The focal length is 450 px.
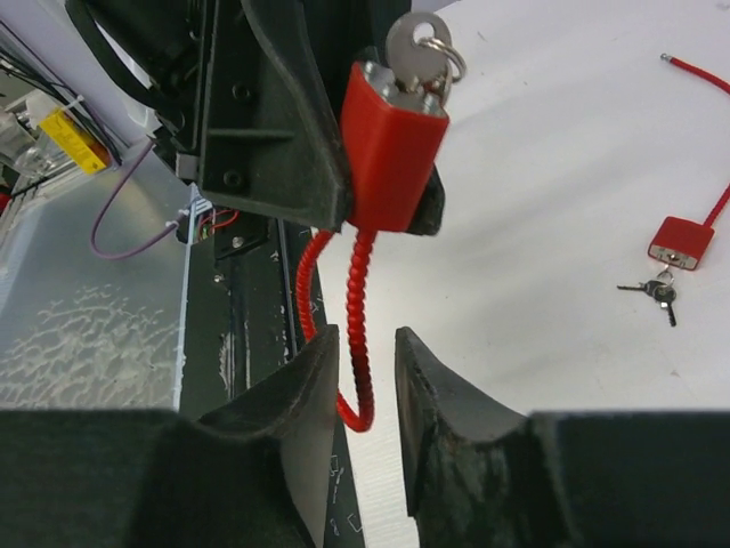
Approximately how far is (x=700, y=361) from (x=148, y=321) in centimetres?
52.8

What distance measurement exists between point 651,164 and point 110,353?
59.3 cm

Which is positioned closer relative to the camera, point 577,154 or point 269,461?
point 269,461

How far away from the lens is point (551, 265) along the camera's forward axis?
37.3cm

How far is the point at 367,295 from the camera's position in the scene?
428 mm

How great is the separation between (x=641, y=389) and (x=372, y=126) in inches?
11.52

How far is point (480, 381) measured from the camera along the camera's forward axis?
341mm

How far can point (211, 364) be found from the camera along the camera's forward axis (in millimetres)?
443

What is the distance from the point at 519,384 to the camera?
0.330 metres

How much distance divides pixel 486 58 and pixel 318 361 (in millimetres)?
573

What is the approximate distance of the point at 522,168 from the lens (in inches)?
17.48

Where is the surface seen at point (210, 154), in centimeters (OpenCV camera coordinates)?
(-5.5, -4.3, 15.4)

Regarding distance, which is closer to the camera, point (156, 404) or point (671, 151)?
point (671, 151)

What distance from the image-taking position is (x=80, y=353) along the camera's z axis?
1.747 feet

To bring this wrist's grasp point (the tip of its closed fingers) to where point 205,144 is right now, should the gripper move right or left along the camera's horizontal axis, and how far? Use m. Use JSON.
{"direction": "left", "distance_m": 0.056}

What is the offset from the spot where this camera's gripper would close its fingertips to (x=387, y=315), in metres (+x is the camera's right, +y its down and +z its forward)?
(0.017, 0.014, 0.257)

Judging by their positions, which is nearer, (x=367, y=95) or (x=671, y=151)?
(x=367, y=95)

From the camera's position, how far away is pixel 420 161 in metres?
0.100

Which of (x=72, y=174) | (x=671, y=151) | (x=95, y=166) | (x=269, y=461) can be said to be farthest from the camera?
(x=72, y=174)

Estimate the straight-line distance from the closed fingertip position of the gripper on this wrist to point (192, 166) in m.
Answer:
0.091

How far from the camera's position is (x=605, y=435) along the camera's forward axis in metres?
0.033

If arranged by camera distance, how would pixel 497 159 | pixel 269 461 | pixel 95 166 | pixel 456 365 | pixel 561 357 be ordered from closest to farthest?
pixel 269 461, pixel 561 357, pixel 456 365, pixel 497 159, pixel 95 166

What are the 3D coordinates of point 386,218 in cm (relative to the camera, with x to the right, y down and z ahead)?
(0.4, -1.5, 10.8)

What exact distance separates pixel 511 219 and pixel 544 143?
4.02 inches

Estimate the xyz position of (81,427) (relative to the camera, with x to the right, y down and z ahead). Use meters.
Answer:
(-0.022, 0.011, 0.034)

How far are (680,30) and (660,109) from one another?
4.82 inches

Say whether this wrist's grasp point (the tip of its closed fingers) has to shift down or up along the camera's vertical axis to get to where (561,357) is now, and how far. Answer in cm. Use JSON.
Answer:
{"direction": "down", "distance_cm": 4.0}
